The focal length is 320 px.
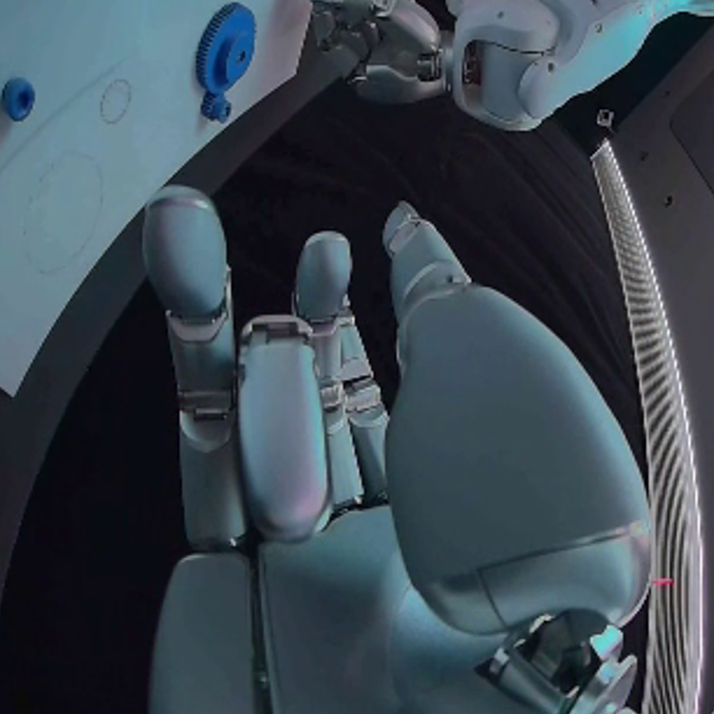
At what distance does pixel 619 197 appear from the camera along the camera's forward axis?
1.672 meters

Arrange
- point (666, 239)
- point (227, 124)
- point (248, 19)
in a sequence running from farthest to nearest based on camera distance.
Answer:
point (666, 239)
point (227, 124)
point (248, 19)

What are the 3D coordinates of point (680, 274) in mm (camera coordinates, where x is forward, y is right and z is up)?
(1079, 1739, 328)

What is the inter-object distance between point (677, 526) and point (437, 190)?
143.3cm

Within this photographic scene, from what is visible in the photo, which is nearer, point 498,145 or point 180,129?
point 180,129

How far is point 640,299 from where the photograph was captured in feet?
4.245

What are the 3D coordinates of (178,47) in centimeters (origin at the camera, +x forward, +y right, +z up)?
(15.8, -13.1, 16.1)

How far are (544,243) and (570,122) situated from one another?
1802mm

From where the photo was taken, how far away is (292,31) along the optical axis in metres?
0.268

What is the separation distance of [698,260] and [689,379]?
1.928ft

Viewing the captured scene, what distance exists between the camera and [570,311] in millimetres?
1085

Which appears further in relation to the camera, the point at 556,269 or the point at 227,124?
the point at 556,269

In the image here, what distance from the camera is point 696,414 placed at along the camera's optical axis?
84.1cm

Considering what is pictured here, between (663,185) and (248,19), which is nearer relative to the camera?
(248,19)

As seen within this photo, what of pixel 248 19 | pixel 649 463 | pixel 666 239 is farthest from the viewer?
pixel 666 239

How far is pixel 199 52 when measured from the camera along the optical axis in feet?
0.578

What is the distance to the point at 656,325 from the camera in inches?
45.36

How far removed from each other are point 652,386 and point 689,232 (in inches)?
32.81

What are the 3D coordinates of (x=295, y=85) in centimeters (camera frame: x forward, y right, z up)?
(36.8, -9.8, 29.4)

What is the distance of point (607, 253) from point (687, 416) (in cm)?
97.7

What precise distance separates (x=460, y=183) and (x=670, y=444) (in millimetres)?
1312

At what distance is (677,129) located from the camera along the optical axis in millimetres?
1217

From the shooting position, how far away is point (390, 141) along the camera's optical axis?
0.957m
